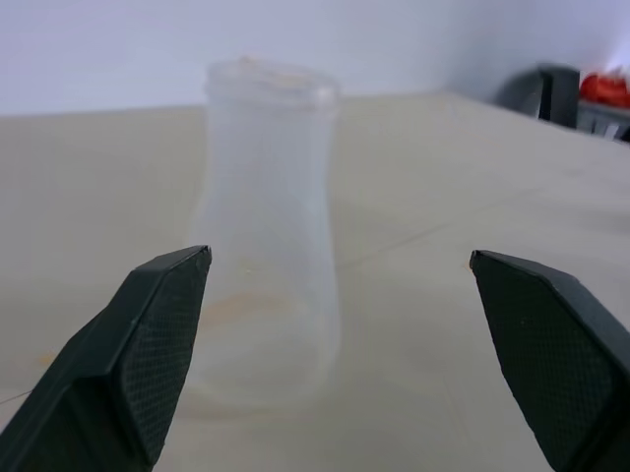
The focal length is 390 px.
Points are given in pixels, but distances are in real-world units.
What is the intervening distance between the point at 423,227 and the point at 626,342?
277 mm

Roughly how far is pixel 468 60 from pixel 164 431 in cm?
93.3

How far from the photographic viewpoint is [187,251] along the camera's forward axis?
0.313ft

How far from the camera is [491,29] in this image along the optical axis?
2.682 feet

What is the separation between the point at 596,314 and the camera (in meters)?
0.065

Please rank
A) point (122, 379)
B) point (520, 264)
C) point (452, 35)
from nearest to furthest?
1. point (122, 379)
2. point (520, 264)
3. point (452, 35)

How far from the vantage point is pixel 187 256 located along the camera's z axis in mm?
89

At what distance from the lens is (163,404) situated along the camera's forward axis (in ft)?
0.230

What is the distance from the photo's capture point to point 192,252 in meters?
0.093

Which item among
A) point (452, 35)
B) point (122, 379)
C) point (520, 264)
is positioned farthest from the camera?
point (452, 35)

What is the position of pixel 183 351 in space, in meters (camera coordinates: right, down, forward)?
(-0.027, 0.024, 0.081)

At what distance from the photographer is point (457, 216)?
14.21 inches

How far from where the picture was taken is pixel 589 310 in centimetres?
6.6

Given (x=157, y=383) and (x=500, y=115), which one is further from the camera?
(x=500, y=115)

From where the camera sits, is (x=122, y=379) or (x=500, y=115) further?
(x=500, y=115)

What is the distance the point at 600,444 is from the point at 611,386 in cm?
1.0

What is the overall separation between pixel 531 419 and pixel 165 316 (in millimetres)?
72

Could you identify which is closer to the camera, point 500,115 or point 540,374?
point 540,374

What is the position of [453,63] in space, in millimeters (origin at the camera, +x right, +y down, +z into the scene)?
(294, -369, 814)

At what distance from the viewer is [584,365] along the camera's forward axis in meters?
0.061

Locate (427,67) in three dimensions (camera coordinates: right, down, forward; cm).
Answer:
(23.3, -35.0, 79.1)
